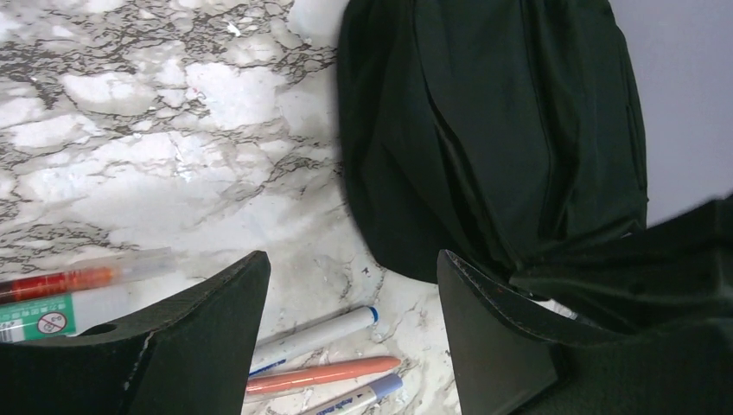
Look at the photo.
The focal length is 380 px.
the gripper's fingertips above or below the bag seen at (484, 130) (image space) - below
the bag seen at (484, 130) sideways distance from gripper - right 10.9 centimeters
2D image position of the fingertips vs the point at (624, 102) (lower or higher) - lower
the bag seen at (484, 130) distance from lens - 32.8 centimeters
